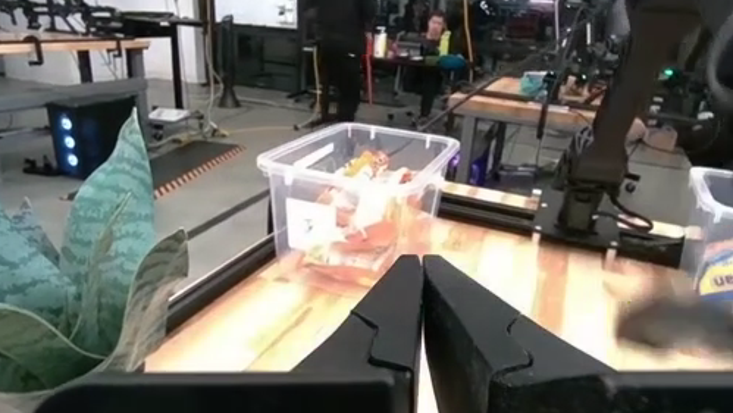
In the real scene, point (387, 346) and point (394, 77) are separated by 4.910 metres, point to point.
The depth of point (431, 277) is 0.092 metres.
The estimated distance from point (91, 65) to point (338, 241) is 4.269 metres.
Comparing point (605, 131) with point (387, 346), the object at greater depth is point (605, 131).
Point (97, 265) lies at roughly 0.240 metres from the camera.
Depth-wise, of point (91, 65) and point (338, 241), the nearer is point (338, 241).
